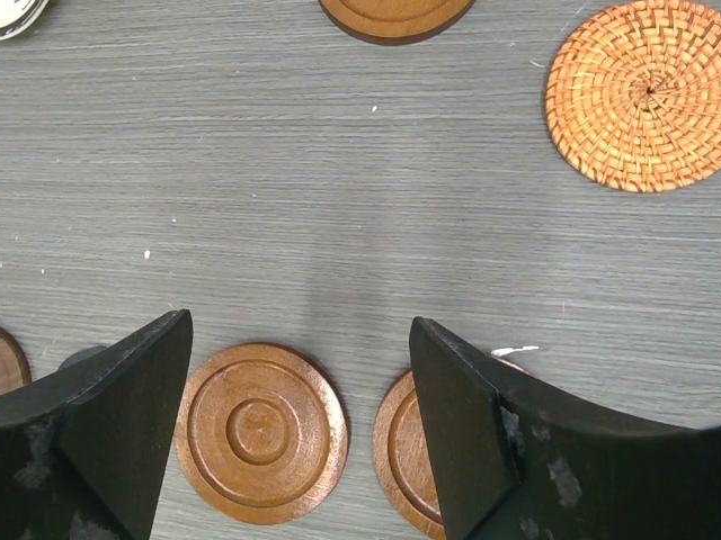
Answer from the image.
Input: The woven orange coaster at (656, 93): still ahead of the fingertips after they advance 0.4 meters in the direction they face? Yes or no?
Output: no
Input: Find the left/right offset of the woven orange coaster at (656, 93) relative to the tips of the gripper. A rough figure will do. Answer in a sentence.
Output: Lining my fingers up with the woven orange coaster at (656, 93) takes a sideways move of 0.19 meters right.
